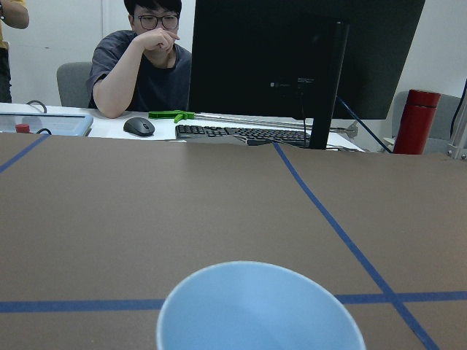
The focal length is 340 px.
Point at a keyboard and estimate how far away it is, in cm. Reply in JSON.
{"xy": [252, 136], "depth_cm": 100.0}
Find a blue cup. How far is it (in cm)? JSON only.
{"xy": [234, 305], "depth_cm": 16.2}
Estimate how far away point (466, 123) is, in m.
0.653
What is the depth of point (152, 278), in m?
0.267
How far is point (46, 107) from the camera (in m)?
1.143
